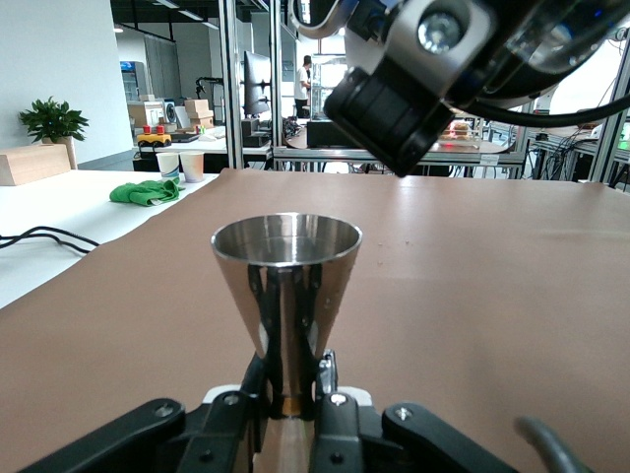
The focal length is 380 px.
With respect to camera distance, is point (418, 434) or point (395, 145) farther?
point (395, 145)

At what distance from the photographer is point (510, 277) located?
0.565 metres

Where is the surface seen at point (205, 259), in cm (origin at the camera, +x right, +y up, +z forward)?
(-18.1, -3.0, 61.3)

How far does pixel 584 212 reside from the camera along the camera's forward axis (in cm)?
89.2

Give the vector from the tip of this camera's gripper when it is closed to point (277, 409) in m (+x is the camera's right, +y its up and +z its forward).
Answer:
(-0.005, 0.000, -0.024)

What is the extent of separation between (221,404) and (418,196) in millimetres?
952

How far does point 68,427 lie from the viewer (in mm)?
303

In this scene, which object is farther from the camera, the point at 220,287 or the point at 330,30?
the point at 220,287

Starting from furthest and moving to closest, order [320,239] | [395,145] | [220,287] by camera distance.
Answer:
[220,287] > [395,145] > [320,239]

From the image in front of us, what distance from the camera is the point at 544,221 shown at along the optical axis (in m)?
0.824

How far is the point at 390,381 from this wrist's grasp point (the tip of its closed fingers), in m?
0.219

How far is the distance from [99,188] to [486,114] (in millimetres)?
1137

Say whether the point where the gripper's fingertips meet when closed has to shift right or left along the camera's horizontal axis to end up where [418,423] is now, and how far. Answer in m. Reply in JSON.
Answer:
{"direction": "right", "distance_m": 0.038}

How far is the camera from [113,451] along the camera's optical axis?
0.307 ft

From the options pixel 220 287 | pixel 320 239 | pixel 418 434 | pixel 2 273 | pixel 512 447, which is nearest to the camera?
pixel 418 434

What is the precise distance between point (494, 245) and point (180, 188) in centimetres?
82.5

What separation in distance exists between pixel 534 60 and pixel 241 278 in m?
0.158

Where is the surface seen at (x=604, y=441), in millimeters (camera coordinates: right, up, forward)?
(225, -158, 297)

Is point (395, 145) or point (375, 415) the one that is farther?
point (395, 145)

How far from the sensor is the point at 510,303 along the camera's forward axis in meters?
0.496

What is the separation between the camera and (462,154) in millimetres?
1800

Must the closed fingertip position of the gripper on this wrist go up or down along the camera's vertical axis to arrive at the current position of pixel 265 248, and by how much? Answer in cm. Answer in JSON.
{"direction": "up", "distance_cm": 5.9}

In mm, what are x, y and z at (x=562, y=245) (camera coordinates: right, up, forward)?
(445, -9, 688)

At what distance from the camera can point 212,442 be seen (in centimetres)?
9.1

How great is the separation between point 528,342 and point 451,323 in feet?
0.268

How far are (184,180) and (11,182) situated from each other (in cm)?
48.0

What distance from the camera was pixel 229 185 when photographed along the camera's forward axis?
1.105 meters
